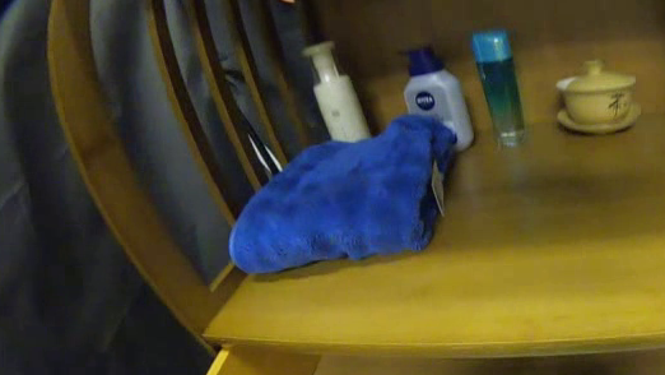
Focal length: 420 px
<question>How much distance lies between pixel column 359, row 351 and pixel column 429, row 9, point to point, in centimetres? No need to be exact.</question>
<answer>roughly 44 cm</answer>
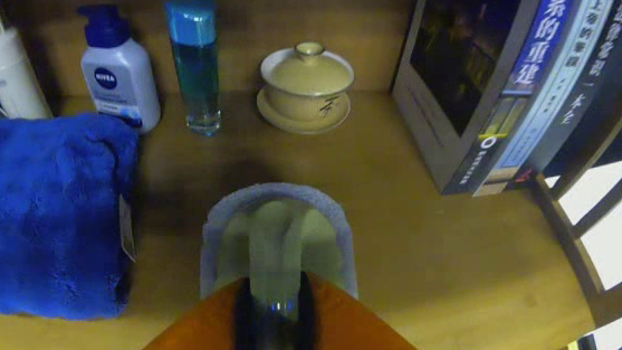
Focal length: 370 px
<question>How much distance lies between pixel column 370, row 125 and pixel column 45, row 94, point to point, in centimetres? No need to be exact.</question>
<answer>roughly 40 cm</answer>
